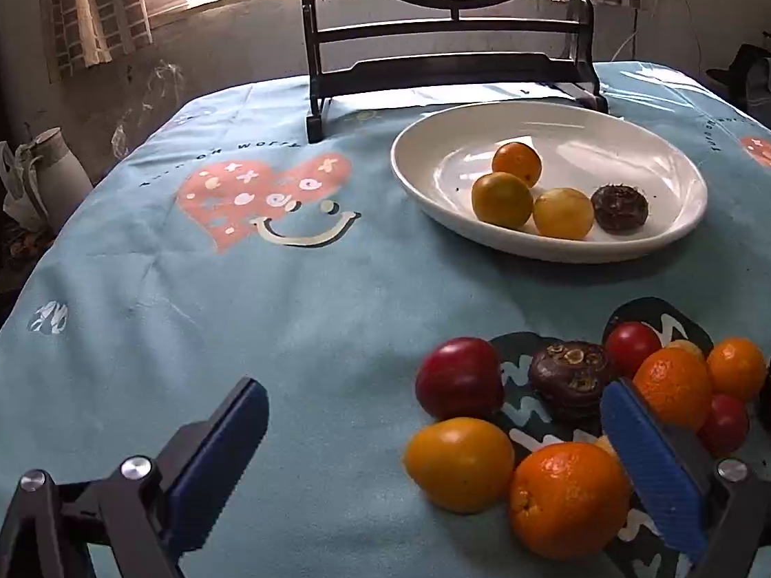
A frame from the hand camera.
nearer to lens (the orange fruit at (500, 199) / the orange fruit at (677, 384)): The orange fruit at (677, 384)
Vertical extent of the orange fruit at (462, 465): 3.0 centimetres
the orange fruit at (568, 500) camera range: 11.7 centimetres
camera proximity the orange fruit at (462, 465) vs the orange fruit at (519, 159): The orange fruit at (462, 465)
